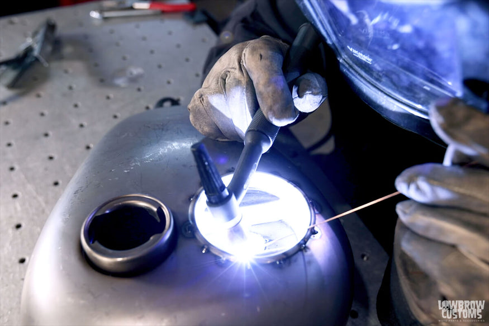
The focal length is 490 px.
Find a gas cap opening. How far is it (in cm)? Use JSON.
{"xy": [128, 235], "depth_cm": 40.0}
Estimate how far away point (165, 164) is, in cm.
42.7
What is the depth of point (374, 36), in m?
0.417
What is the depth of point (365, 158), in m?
0.515
